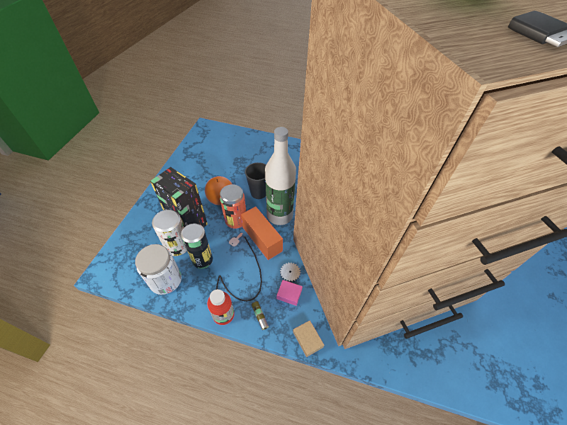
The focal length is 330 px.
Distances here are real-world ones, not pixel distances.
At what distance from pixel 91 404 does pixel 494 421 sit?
147.4cm

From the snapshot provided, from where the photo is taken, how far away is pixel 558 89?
236 millimetres

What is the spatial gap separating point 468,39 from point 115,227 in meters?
2.013

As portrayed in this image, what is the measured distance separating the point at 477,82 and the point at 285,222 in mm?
720

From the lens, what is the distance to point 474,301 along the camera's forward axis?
2.621 feet

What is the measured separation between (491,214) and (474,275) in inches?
9.93

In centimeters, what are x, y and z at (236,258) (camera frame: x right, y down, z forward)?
(-12.4, 12.0, 85.9)

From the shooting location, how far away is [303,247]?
2.647ft

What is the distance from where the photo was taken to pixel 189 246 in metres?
0.746

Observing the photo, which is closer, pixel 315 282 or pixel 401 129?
pixel 401 129

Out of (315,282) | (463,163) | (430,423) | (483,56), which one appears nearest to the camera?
(483,56)

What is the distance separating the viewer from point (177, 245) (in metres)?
0.821

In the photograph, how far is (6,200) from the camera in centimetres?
201.6

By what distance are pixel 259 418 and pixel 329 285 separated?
3.241ft

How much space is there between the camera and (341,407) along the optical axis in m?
1.379

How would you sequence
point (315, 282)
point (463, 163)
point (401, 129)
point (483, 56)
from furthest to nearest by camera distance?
point (315, 282) > point (401, 129) > point (463, 163) > point (483, 56)

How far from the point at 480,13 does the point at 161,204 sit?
762 millimetres

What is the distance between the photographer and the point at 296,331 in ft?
2.381

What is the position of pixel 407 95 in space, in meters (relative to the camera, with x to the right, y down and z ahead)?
(0.113, -0.106, 0.296)

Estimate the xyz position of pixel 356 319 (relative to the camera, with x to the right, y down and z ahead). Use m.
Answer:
(0.134, 0.198, 0.601)

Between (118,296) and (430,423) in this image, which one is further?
(430,423)

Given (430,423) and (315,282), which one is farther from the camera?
(430,423)

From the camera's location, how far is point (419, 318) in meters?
0.727
